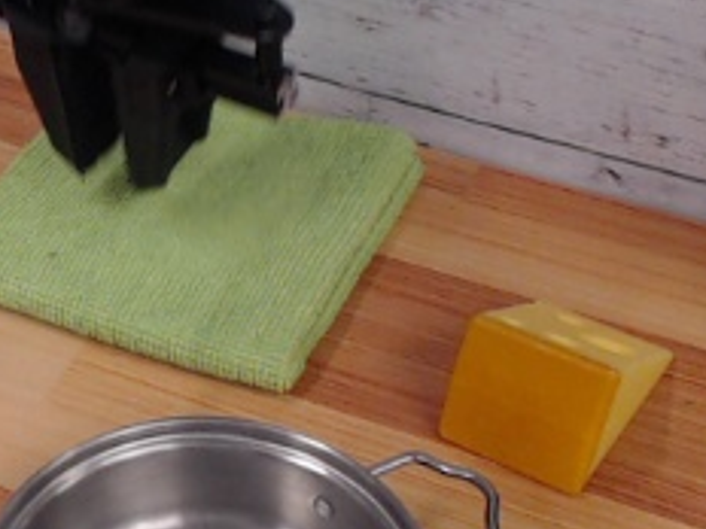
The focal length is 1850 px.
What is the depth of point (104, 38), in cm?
47.3
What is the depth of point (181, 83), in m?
0.465
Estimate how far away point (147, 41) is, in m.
0.459
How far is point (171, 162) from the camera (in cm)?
48.4
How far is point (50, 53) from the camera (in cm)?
47.5
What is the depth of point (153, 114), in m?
0.466
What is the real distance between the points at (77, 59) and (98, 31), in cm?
1.6
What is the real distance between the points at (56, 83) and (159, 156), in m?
0.033
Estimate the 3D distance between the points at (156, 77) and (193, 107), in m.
0.039
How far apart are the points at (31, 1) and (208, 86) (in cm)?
5.3
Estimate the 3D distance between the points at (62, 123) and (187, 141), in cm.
3.4
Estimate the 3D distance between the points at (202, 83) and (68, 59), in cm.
4.1
